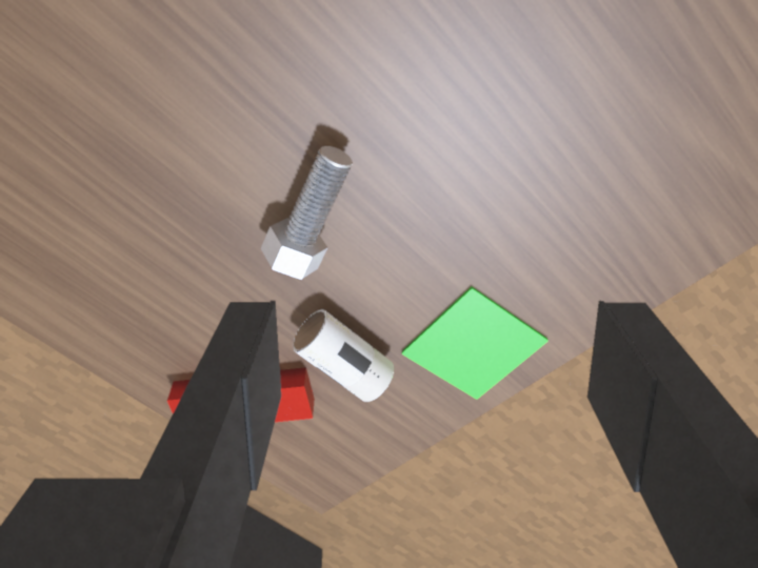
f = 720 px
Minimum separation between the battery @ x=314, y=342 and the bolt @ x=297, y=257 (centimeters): 2.9
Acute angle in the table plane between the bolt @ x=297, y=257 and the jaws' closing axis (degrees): 65
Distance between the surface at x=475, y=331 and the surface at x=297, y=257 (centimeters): 11.1
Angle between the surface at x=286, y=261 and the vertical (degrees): 90
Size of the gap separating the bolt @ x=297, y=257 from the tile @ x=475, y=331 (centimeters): 7.3
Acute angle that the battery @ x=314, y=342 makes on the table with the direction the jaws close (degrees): 46
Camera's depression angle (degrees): 54
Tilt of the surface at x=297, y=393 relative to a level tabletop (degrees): 0
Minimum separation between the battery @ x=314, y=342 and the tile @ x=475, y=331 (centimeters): 0.7
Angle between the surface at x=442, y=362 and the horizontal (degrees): 0
